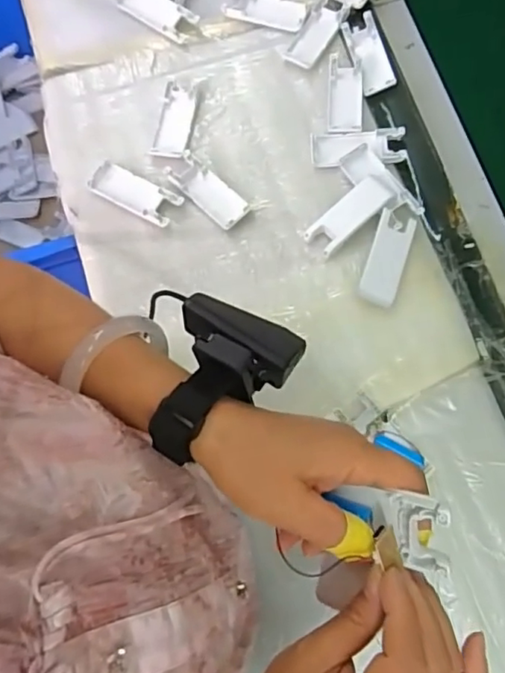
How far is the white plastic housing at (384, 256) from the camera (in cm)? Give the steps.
Edges: (405, 203), (374, 305)
True span ≈ 11.1 cm
Span in the image = sqrt((405 - 374)^2 + (305 - 203)^2) = 107 px
Focal length ≈ 560 px
Distance from the camera = focal length * true span / span in the image = 560 * 11.1 / 107 = 58.1 cm
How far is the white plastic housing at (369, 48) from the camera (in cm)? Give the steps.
Edges: (363, 12), (392, 88)
True span ≈ 9.6 cm
Span in the image = sqrt((392 - 363)^2 + (88 - 12)^2) = 81 px
Distance from the camera = focal length * true span / span in the image = 560 * 9.6 / 81 = 66.4 cm
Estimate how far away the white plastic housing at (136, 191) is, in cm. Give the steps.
Edges: (89, 181), (169, 222)
True span ≈ 9.9 cm
Span in the image = sqrt((169 - 89)^2 + (222 - 181)^2) = 90 px
Distance from the camera = focal length * true span / span in the image = 560 * 9.9 / 90 = 61.6 cm
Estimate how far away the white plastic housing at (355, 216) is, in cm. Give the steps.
Edges: (309, 243), (381, 181)
True span ≈ 10.2 cm
Span in the image = sqrt((381 - 309)^2 + (243 - 181)^2) = 95 px
Distance from the camera = focal length * true span / span in the image = 560 * 10.2 / 95 = 60.1 cm
